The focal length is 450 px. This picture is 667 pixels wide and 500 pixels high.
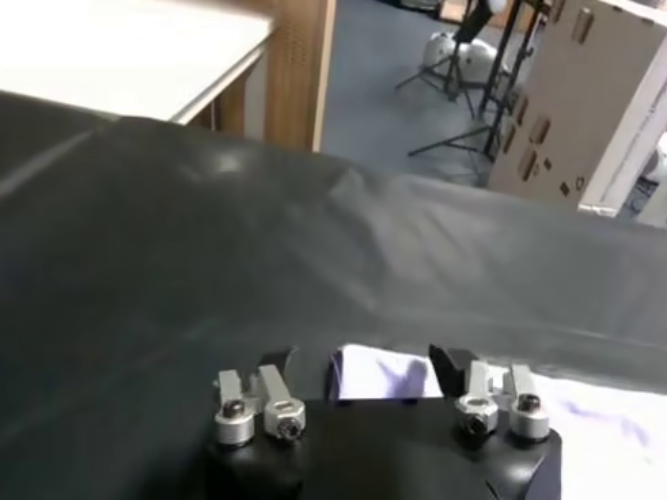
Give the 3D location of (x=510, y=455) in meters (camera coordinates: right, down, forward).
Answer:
(0.056, 0.065, 0.139)

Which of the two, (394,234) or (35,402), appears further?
(394,234)

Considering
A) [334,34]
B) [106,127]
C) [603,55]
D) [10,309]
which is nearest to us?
[10,309]

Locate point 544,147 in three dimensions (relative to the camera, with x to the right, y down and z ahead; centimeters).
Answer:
(65.9, -32.0, 136.7)

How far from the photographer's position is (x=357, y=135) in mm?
2400

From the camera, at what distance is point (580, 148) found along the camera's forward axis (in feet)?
3.777

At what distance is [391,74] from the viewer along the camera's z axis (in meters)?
3.316

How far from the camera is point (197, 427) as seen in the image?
19.8cm

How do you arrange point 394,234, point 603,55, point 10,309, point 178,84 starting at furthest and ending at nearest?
point 603,55 → point 178,84 → point 394,234 → point 10,309

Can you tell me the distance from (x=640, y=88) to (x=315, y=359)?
1.058 metres

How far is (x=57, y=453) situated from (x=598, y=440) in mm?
243

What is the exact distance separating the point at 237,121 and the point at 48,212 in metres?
0.738

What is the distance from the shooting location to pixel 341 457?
5.53 inches

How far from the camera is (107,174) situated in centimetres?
33.9

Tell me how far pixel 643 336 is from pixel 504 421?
186mm

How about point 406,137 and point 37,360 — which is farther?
point 406,137

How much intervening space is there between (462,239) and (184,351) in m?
0.213

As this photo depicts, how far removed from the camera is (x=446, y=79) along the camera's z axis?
3.108 meters

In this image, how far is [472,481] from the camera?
0.128 m

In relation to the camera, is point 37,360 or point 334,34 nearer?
point 37,360

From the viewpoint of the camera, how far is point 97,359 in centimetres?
21.8

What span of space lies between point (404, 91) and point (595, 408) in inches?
120.18

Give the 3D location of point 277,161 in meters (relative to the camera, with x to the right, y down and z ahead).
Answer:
(-0.048, -0.077, 0.388)
